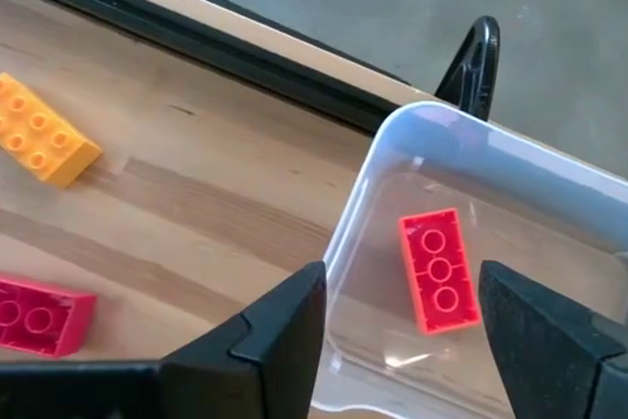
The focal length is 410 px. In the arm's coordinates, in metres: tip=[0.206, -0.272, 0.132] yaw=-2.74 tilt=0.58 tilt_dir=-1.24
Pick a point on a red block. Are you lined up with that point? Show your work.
Red block: pixel (439, 270)
Spot straight below the gripper: (374, 288)
Error right in the image ≈ 0.035 m
Error up in the image ≈ 0.010 m
Image right, in the arm's axes = (cos(yaw), sin(yaw)) = (cos(-2.74), sin(-2.74)) = (-0.920, -0.391)
Image up, in the arm's axes = (-sin(yaw), cos(yaw)) = (0.391, -0.920)
Move = error right × image right + error up × image up = 0.035 × (-0.920, -0.391) + 0.010 × (0.391, -0.920) = (-0.028, -0.023) m
Target = tip + move = (0.206, -0.272) + (-0.028, -0.023) = (0.178, -0.295) m
Length of the move = √((-0.028)² + (-0.023)²) = 0.036 m
Lined up (within 0.02 m)? 0.036 ≥ 0.02, so no
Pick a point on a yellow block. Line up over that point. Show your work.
Yellow block: pixel (27, 125)
Spot straight below the gripper: (374, 288)
Error right in the image ≈ -0.198 m
Error up in the image ≈ 0.089 m
Image right, in the arm's axes = (cos(yaw), sin(yaw)) = (cos(-2.74), sin(-2.74)) = (-0.920, -0.391)
Image up, in the arm's axes = (-sin(yaw), cos(yaw)) = (0.391, -0.920)
Move = error right × image right + error up × image up = -0.198 × (-0.920, -0.391) + 0.089 × (0.391, -0.920) = (0.217, -0.004) m
Target = tip + move = (0.206, -0.272) + (0.217, -0.004) = (0.423, -0.276) m
Length of the move = √(0.217² + (-0.004)²) = 0.217 m
Lined up before the move (within 0.02 m)? 0.217 ≥ 0.02, so no
